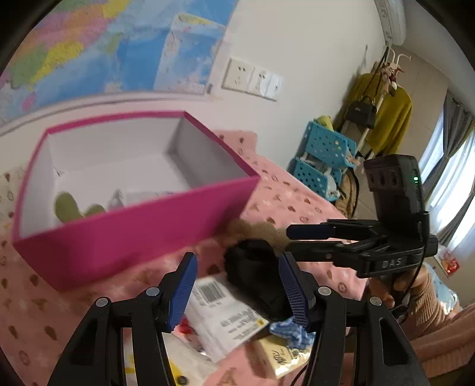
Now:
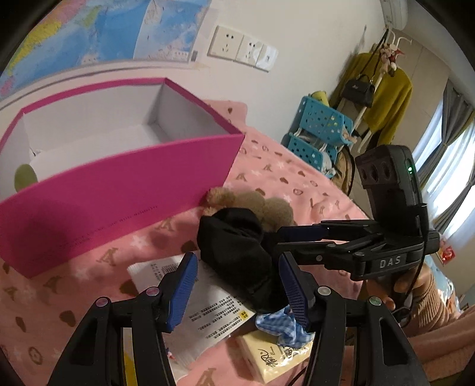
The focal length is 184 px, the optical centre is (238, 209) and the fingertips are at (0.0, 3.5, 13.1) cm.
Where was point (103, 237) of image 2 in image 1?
[139, 260]
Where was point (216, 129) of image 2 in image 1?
[234, 168]
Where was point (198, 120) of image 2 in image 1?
[216, 155]
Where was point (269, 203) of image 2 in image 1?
[279, 232]
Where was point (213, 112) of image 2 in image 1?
[231, 150]
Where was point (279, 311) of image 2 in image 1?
[288, 318]
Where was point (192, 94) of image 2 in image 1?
[209, 130]
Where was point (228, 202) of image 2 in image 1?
[245, 231]
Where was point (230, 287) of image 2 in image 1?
[250, 300]
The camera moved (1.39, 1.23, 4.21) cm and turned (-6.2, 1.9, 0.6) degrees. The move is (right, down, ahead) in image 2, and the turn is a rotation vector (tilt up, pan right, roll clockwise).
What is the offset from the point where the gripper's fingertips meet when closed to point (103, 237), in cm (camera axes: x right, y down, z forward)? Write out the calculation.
In image 1: (139, 260)
Lens distortion: too large to triangulate
Estimated depth ≈ 14.7 cm
Right of the camera ≈ -13.7 cm
Down from the camera ≈ 2.9 cm
Offset = (right, down, depth) − fingertips = (-13.7, 2.9, 14.7) − (0.0, 3.5, 13.1) = (-13.7, -0.6, 1.6) cm
Between the fingers? no
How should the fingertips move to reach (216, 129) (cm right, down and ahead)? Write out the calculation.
In image 1: (234, 168)
Lens distortion: too large to triangulate
Estimated depth ≈ 21.5 cm
Right of the camera ≈ -2.8 cm
Down from the camera ≈ -10.1 cm
Offset = (right, down, depth) − fingertips = (-2.8, -10.1, 21.5) − (0.0, 3.5, 13.1) = (-2.8, -13.6, 8.4) cm
Between the fingers? no
